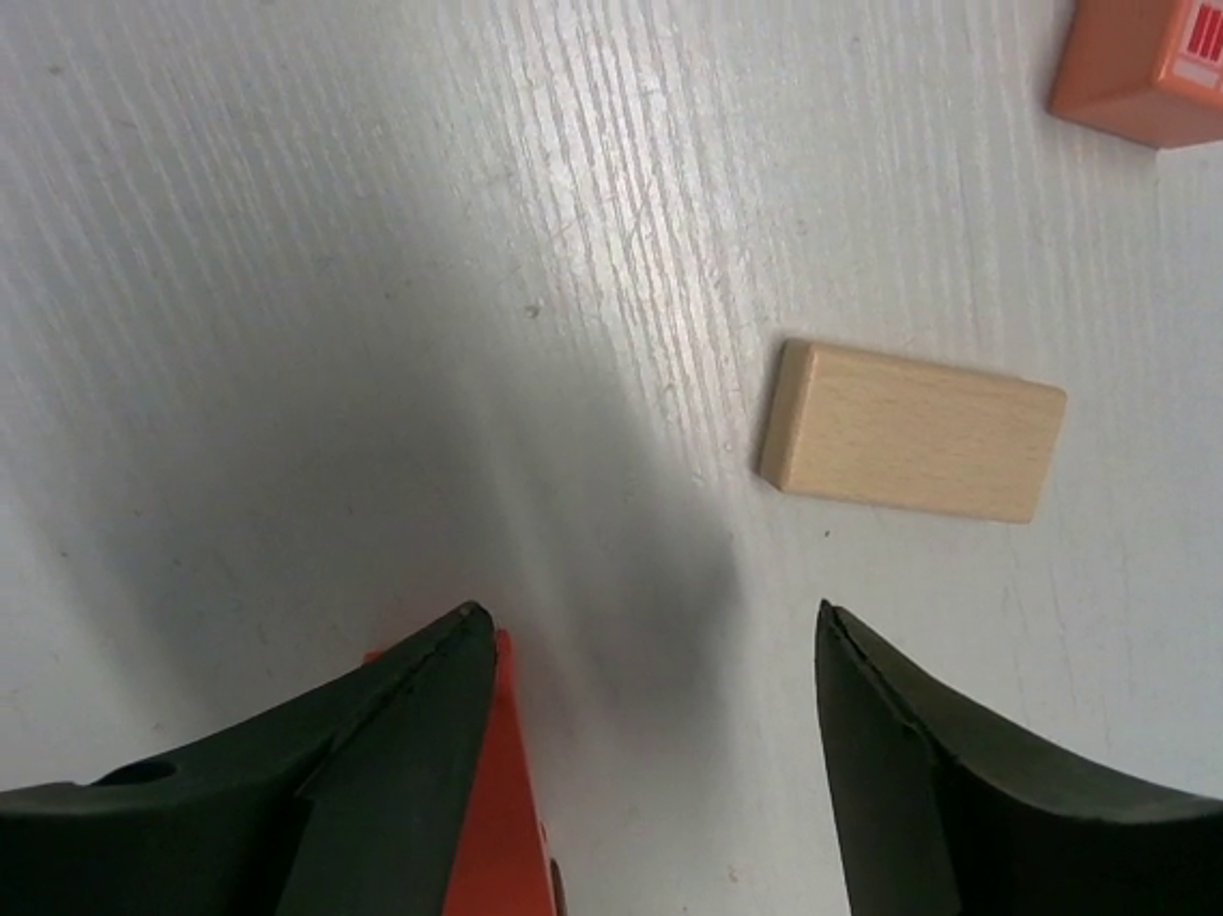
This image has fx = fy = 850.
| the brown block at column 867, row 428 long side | 0.06 m. |
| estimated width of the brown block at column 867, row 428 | 0.03 m. |
